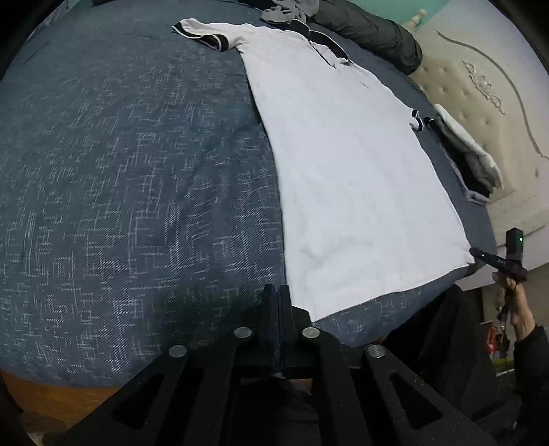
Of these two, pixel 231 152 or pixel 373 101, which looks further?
pixel 373 101

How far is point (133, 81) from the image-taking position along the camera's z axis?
173 mm

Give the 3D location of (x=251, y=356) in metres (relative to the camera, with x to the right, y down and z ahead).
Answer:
(-0.009, 0.047, 0.071)

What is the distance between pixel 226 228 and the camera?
162 mm

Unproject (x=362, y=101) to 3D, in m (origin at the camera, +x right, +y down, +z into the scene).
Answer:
(0.195, -0.293, 0.372)

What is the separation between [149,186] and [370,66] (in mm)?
935

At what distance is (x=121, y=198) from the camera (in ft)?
0.438

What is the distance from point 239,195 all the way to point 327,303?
0.121 metres

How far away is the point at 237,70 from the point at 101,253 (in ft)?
1.004

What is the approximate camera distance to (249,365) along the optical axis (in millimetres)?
67

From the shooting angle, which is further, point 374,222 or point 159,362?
point 374,222

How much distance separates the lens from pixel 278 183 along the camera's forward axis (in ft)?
0.646

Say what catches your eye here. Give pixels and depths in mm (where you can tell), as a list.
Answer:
- cream tufted headboard (480, 85)
- bed (120, 189): 135 mm
- white polo shirt (343, 164): 248 mm

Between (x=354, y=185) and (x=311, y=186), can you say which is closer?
(x=311, y=186)

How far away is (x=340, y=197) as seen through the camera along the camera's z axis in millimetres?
225

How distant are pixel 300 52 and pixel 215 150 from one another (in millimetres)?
392

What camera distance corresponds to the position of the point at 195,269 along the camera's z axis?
0.142 m

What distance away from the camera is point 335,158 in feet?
0.811
